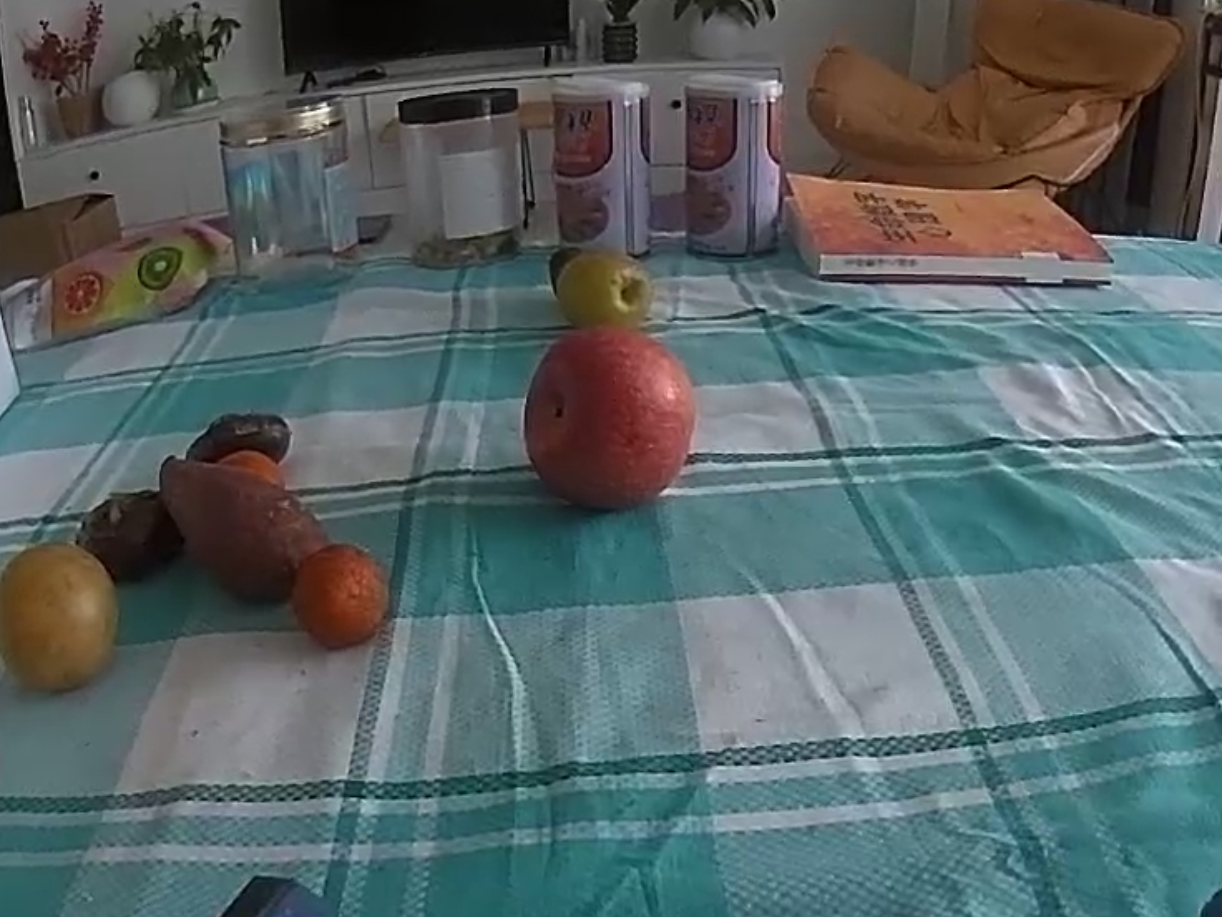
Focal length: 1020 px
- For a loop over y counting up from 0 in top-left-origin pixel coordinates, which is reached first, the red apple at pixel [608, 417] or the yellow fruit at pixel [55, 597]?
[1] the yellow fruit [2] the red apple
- 2
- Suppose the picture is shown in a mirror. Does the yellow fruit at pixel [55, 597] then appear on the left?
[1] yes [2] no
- 2
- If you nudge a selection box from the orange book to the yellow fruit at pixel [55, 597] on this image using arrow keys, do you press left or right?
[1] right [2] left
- 2
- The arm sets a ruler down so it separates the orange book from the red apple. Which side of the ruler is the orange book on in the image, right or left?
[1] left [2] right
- 2
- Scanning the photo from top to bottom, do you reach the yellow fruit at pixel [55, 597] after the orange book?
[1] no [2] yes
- 2
